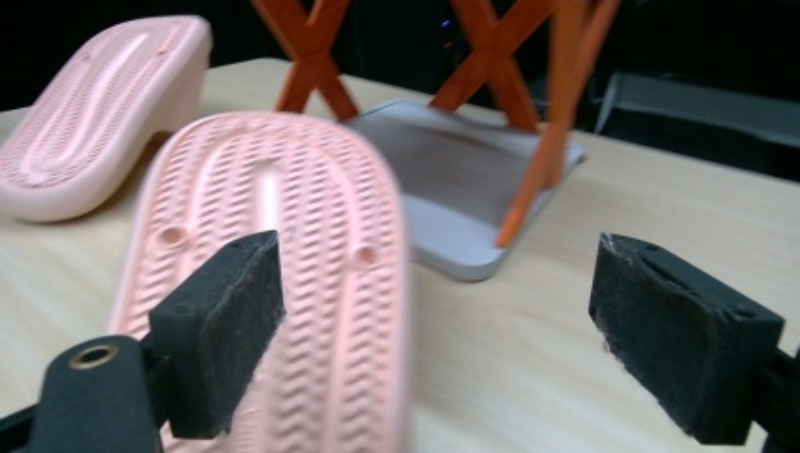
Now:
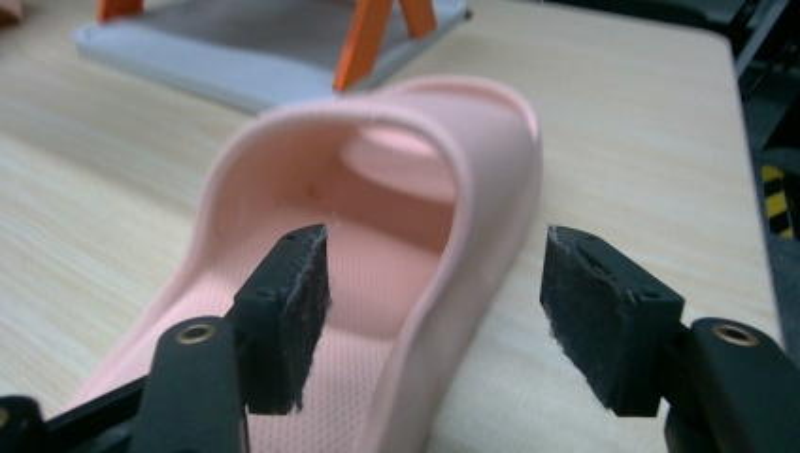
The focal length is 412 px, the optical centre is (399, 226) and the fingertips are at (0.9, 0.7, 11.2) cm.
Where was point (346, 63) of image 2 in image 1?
[512, 224]
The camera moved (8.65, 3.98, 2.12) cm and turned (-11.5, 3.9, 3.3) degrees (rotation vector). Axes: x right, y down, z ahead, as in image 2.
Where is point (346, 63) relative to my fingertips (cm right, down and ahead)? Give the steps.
Match in image 1: (512, 224)
Lens distortion: small
With the camera's turn undone = (512, 224) rotated by (11.5, -3.9, -3.3) degrees = (482, 135)
Disparity in x = 482 - 346 = 136 px
Pixels from centre = 482 - 399 = 83 px
Depth = (focal length · move right - pixels from centre · move ahead) / disparity = (412 · 8.65 - 83 · 2.12) / 136 = (3563.8 - 175.96) / 136 = 3387.84 / 136 = 24.9 cm
Right of the camera = (x - centre x) · depth / focal length = (346 - 399) · 24.9 / 412 = -3.2 cm
Down from the camera = (y - centre y) · depth / focal length = (63 - 226) · 24.9 / 412 = -9.9 cm
From the fingertips = (right, down, depth) - fingertips = (-3.2, -9.9, 24.9) - (0.9, 0.7, 11.2) = (-4.1, -10.6, 13.7) cm
Would closing now pinch that exact spot? no
